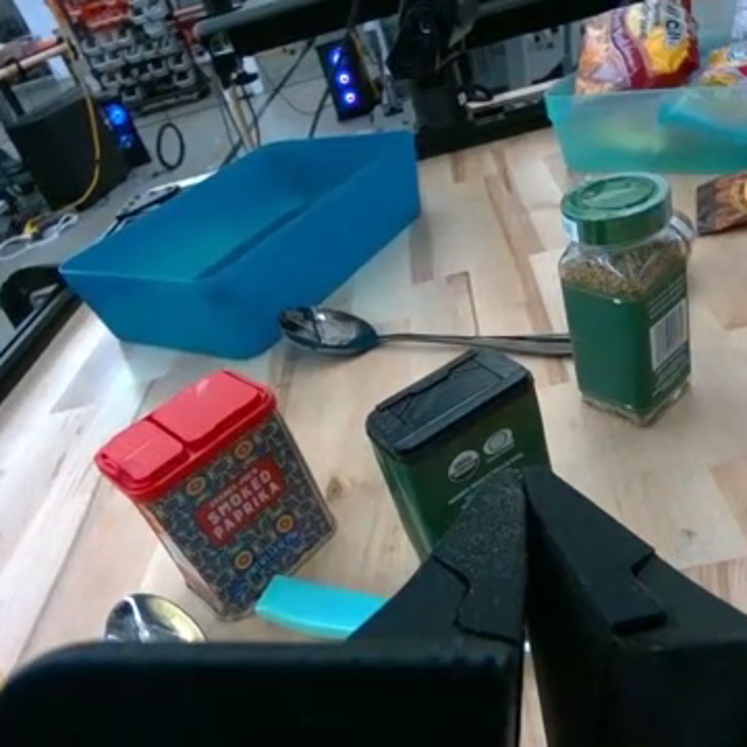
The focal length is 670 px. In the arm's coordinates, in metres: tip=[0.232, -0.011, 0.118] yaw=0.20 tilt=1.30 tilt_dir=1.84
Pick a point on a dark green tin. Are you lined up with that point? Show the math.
Dark green tin: pixel (459, 449)
Going straight down, the gripper lands: below the image
Error right in the image ≈ -0.027 m
Error up in the image ≈ 0.095 m
Image right, in the arm's axes = (cos(yaw), sin(yaw)) = (cos(0.20), sin(0.20)) = (0.980, 0.199)
Image up, in the arm's axes = (-sin(yaw), cos(yaw)) = (-0.199, 0.980)
Move = error right * image right + error up * image up = -0.027 * (0.980, 0.199) + 0.095 * (-0.199, 0.980) = (-0.045, 0.088) m
Target = tip + move = (0.232, -0.011) + (-0.045, 0.088) = (0.187, 0.077) m
Length of the move = sqrt((-0.045)^2 + 0.088^2) = 0.099 m
Lined up (within 0.02 m)? 0.099 >= 0.02, so no
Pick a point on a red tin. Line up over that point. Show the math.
Red tin: pixel (216, 488)
Going straight down, the gripper lands: below the image
Error right in the image ≈ -0.124 m
Error up in the image ≈ 0.106 m
Image right, in the arm's axes = (cos(yaw), sin(yaw)) = (cos(0.20), sin(0.20)) = (0.980, 0.199)
Image up, in the arm's axes = (-sin(yaw), cos(yaw)) = (-0.199, 0.980)
Move = error right * image right + error up * image up = -0.124 * (0.980, 0.199) + 0.106 * (-0.199, 0.980) = (-0.143, 0.079) m
Target = tip + move = (0.232, -0.011) + (-0.143, 0.079) = (0.089, 0.068) m
Length of the move = sqrt((-0.143)^2 + 0.079^2) = 0.163 m
Lined up already (within 0.02 m)? 0.163 >= 0.02, so no
